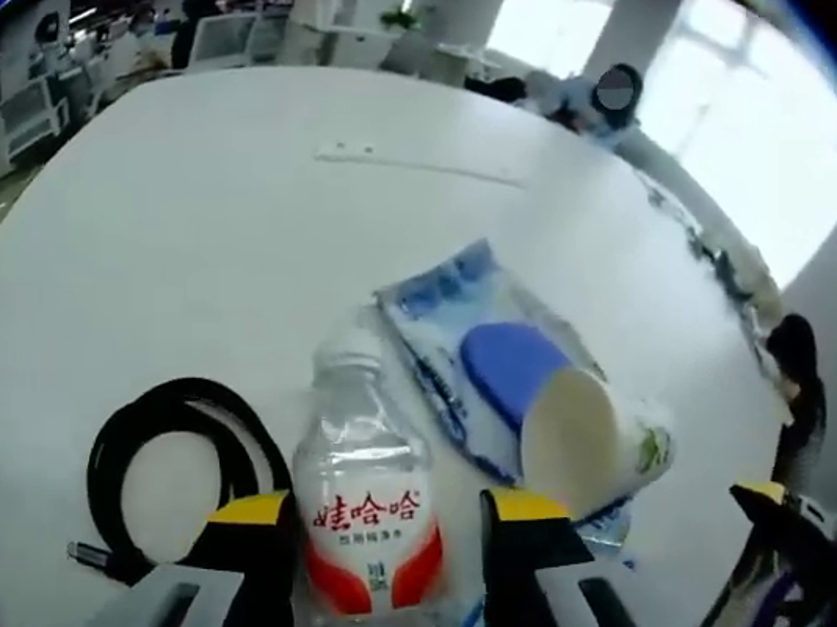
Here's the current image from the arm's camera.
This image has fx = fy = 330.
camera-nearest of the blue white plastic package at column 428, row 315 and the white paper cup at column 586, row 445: white paper cup
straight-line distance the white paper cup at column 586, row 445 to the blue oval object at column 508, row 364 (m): 0.079
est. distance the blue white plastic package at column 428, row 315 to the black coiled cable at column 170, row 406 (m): 0.158
